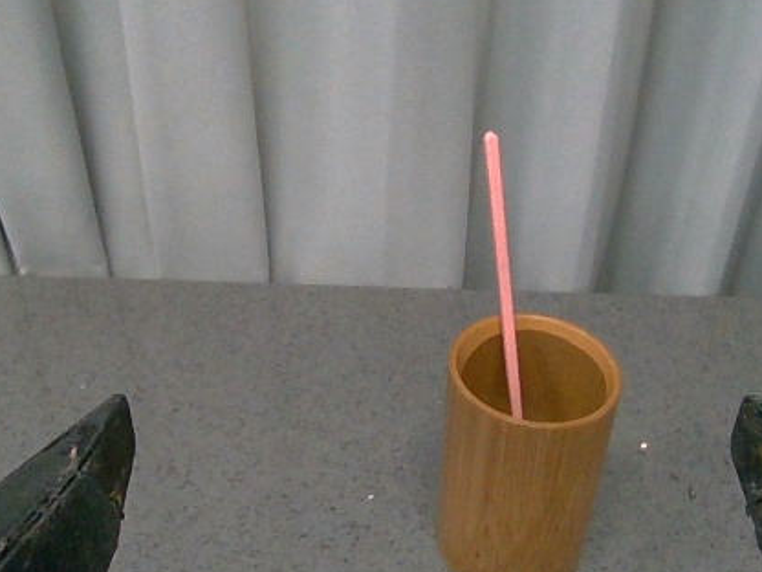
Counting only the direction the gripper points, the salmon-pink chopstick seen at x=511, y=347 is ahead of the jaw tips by 218 mm.
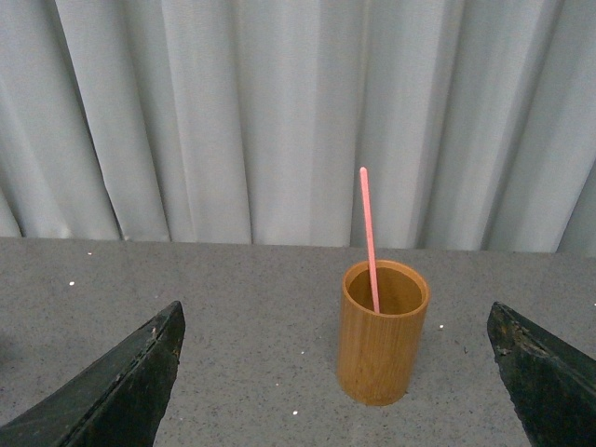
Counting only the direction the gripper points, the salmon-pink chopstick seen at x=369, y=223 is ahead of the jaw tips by 249 mm.
